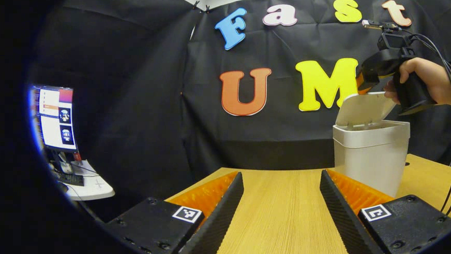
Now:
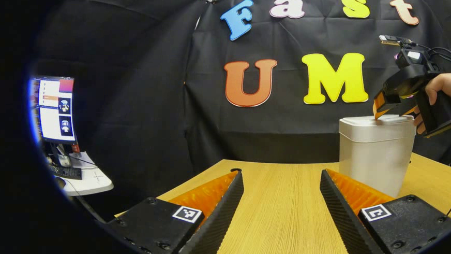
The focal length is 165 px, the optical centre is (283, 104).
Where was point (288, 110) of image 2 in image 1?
[284, 117]
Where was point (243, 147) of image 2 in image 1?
[241, 156]
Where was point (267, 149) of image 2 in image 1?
[264, 156]
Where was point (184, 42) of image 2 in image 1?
[180, 52]
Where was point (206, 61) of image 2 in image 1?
[202, 72]
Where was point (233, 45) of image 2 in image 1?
[228, 55]
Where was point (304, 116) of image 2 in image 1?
[300, 123]
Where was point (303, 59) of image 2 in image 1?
[297, 66]
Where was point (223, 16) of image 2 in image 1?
[217, 26]
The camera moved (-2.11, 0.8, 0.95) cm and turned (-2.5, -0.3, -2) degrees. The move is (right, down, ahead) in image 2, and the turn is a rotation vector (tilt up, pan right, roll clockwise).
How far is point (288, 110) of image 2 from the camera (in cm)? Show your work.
Match in image 1: (284, 117)
Lens distortion: small
Corrected for the turn = (284, 117) rotated by (2.5, 0.3, 2) degrees = (285, 110)
Disparity in x = 285 - 288 = -3 px, too small to triangulate
Depth: about 86.2 cm
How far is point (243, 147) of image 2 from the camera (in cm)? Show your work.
Match in image 1: (241, 156)
Lens distortion: too large to triangulate
Depth: about 86.2 cm
